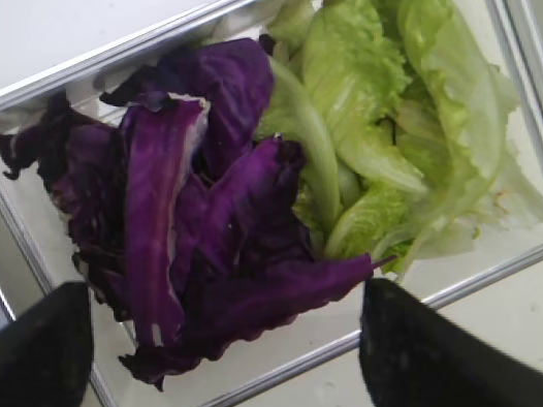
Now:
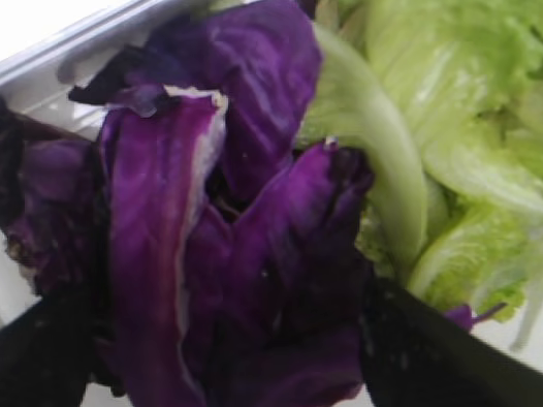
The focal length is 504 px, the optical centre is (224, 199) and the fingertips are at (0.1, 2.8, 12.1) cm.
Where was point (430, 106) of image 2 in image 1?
[342, 114]
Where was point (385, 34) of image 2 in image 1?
[312, 66]
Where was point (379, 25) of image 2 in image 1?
[308, 60]
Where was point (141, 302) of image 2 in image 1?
[144, 234]
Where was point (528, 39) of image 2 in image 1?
[397, 72]
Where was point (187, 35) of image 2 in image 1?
[185, 60]
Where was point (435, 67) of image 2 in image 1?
[345, 89]
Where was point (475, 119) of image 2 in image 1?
[371, 124]
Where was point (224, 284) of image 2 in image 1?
[201, 230]
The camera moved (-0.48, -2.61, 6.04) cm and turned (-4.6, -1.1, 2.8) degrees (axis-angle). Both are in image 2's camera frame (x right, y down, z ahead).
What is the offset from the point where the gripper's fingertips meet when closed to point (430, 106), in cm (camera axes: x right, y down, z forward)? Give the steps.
Match in image 1: (342, 114)
Lens distortion: small
With the camera's turn undone = (342, 114) rotated by (4.6, 1.1, -2.8) degrees = (349, 65)
Parallax in x = 349 - 430 = -81 px
Pixels from centre = 349 - 224 = 125 px
Depth = (focal length × move right - pixels from centre × move ahead) / parallax = (504 × (-0.48) - 125 × 6.04) / (-81) = (-241.92 - 755) / (-81) = -996.92 / (-81) = 12.3 cm
Right of the camera = (x - centre x) × depth / focal length = (430 - 224) × 12.3 / 504 = 5.0 cm
Down from the camera = (y - centre y) × depth / focal length = (106 - 199) × 12.3 / 504 = -2.3 cm
From the fingertips = (right, down, depth) - fingertips = (5.0, -2.3, 12.3) - (0.1, 2.8, 12.1) = (4.9, -5.1, 0.2) cm
Between the fingers? no
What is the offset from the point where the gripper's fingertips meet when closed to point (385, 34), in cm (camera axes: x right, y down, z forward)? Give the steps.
Match in image 1: (312, 66)
Lens distortion: small
With the camera's turn undone = (312, 66) rotated by (4.6, 1.1, -2.8) degrees = (317, 17)
Parallax in x = 317 - 385 = -68 px
Pixels from centre = 317 - 224 = 93 px
Depth = (focal length × move right - pixels from centre × move ahead) / parallax = (504 × (-0.48) - 93 × 6.04) / (-68) = (-241.92 - 561.72) / (-68) = -803.64 / (-68) = 11.8 cm
Right of the camera = (x - centre x) × depth / focal length = (385 - 224) × 11.8 / 504 = 3.8 cm
Down from the camera = (y - centre y) × depth / focal length = (34 - 199) × 11.8 / 504 = -3.9 cm
From the fingertips = (right, down, depth) - fingertips = (3.8, -3.9, 11.8) - (0.1, 2.8, 12.1) = (3.7, -6.7, -0.3) cm
Between the fingers? no
